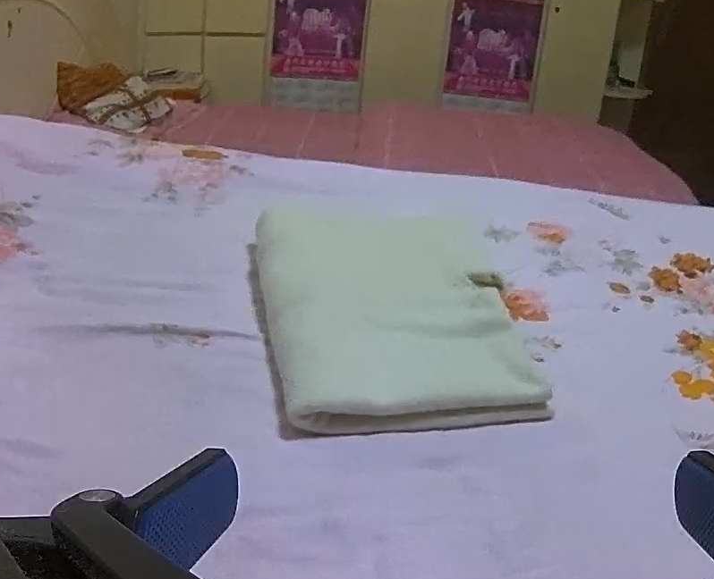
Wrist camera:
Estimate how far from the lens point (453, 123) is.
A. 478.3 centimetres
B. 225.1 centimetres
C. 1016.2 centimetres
B.
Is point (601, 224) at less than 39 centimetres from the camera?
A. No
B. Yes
A.
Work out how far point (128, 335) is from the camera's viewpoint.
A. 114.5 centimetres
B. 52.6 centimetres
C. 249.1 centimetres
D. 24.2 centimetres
B.
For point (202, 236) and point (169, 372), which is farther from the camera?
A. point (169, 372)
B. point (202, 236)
B.
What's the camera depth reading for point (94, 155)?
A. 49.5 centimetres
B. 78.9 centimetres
B.
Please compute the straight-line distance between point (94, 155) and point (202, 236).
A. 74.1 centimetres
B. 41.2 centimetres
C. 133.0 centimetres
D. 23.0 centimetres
D.
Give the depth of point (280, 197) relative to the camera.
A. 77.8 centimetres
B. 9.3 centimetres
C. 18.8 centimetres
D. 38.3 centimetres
A.
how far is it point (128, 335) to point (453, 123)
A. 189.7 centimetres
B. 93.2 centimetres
A.
